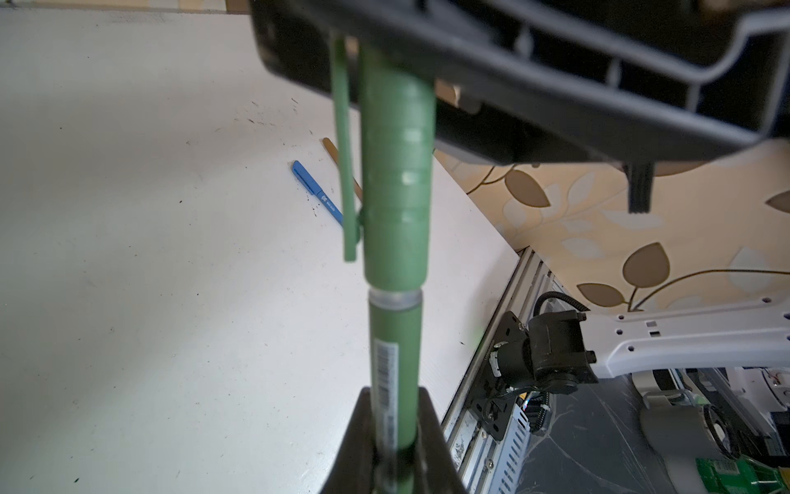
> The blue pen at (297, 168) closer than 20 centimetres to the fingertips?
nope
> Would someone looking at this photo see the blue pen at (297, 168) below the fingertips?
nope
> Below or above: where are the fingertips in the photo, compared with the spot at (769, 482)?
above
